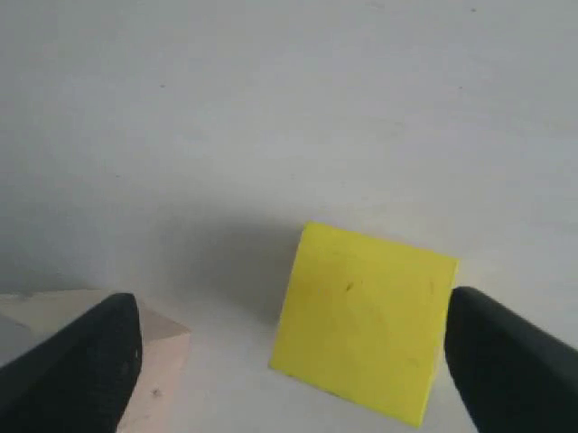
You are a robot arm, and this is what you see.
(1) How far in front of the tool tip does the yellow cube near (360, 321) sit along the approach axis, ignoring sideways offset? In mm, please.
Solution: 35 millimetres
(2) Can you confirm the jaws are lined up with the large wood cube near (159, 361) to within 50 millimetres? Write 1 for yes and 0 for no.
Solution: 0
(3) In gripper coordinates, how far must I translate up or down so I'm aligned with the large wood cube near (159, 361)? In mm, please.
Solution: 88 millimetres down
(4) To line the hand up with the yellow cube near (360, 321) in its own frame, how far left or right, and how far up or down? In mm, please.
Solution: 25 millimetres right / 25 millimetres down
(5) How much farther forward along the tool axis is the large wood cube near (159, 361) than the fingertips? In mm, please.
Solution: 90 millimetres
